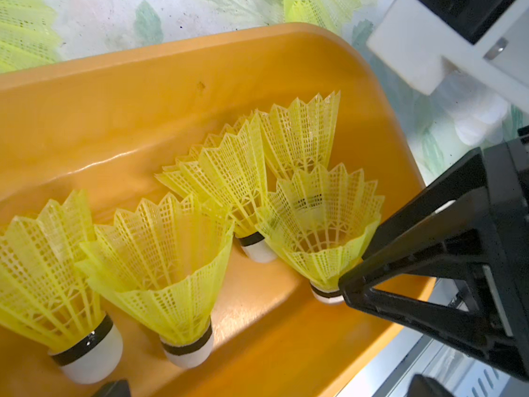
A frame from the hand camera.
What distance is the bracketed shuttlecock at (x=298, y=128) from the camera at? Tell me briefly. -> It's 177 mm away.
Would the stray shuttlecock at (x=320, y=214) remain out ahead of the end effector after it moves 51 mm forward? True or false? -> true
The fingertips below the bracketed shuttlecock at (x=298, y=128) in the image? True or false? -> True.
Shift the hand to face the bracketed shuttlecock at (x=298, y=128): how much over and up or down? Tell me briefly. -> 16 mm to the right and 42 mm up.
